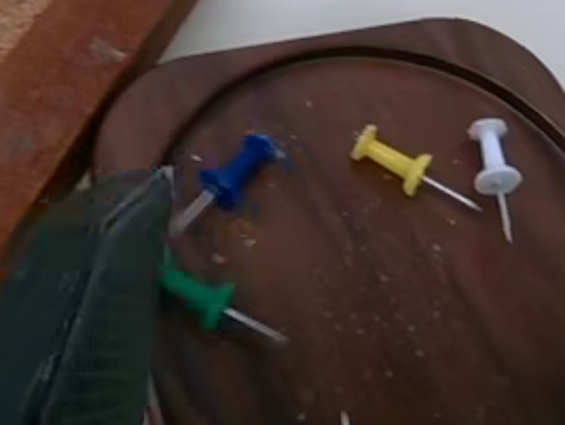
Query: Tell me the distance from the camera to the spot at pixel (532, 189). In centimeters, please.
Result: 15.5
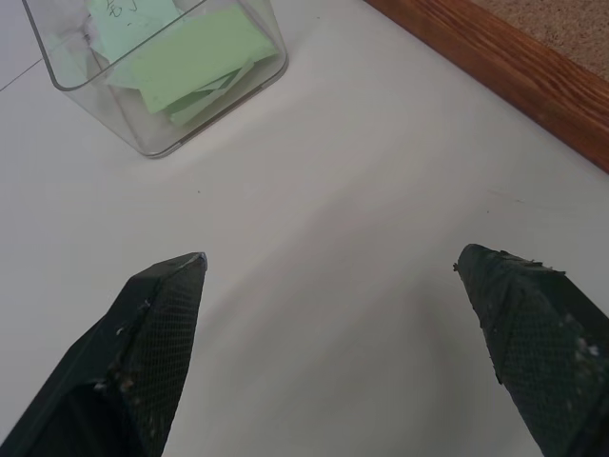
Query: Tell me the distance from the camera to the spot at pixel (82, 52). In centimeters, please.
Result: 22.7
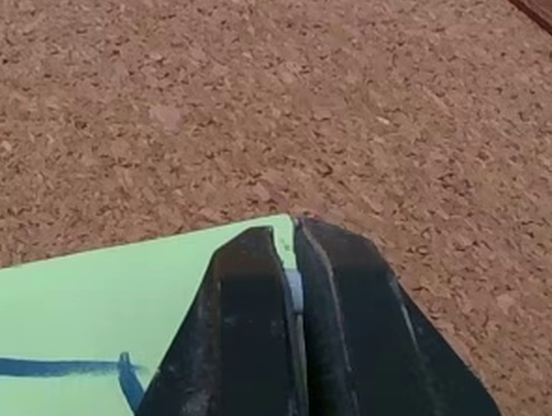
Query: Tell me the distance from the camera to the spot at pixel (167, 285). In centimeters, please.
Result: 11.0
